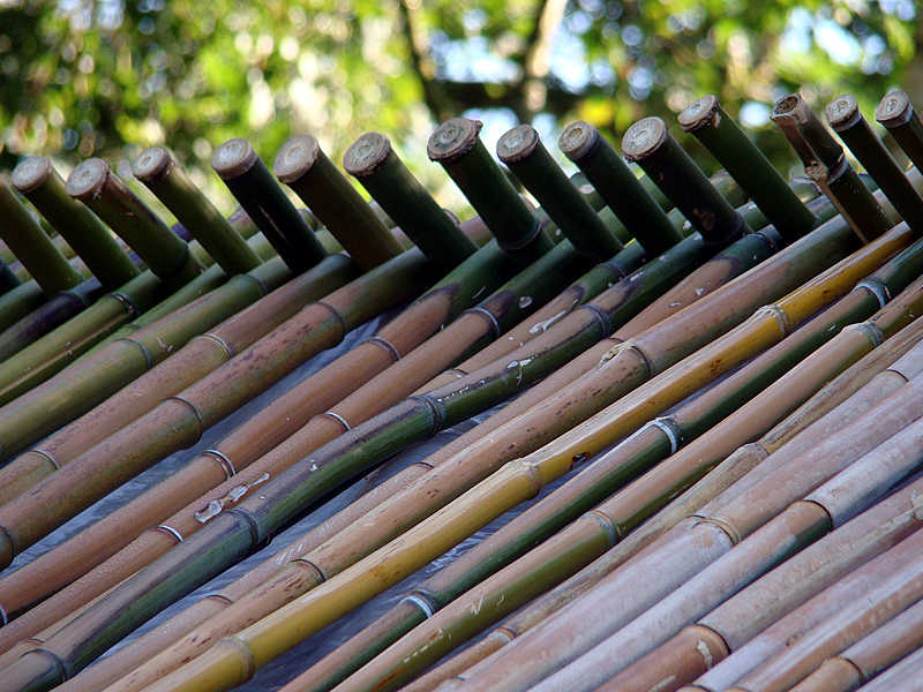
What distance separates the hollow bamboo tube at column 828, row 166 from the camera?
76.6 in.

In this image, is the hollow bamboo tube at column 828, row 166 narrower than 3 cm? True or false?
False.

